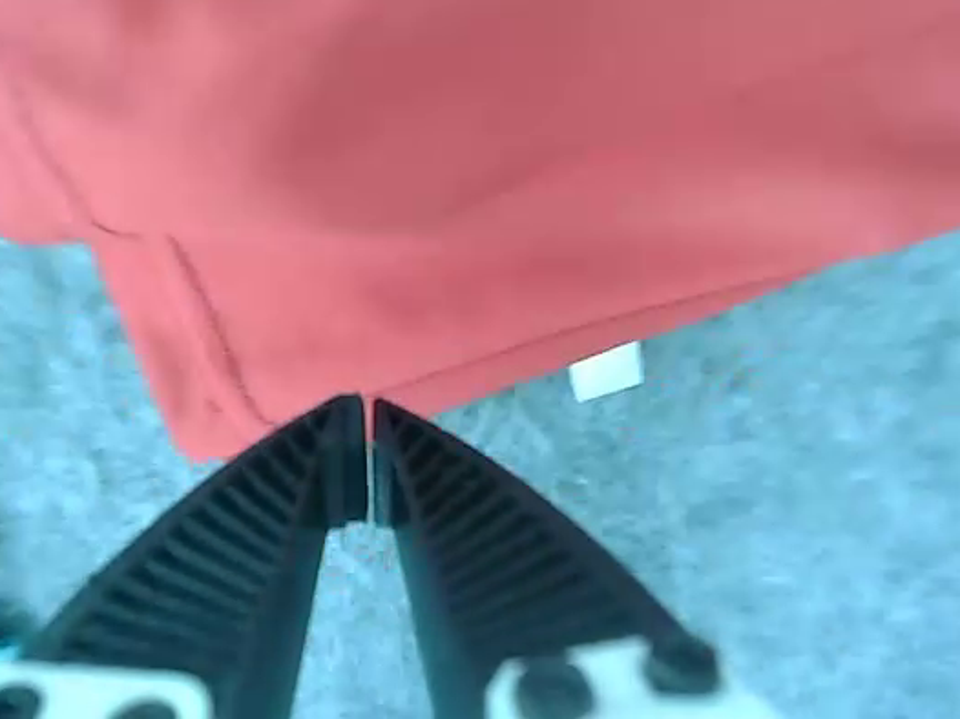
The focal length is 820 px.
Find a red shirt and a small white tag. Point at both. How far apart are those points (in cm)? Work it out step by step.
Red shirt: at (431, 117), depth ≈ 17.1 cm
Small white tag: at (606, 373), depth ≈ 18.4 cm
Offset in the image plane ≈ 6.7 cm
Depth offset = 18.4 - 17.1 = 1.3 cm
Total distance = sqrt(offset in the image plane^2 + depth offset^2) = sqrt(6.7^2 + 1.3^2) = 6.8 cm
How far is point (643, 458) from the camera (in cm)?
18.9
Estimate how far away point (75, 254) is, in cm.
17.7
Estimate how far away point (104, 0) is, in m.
0.166
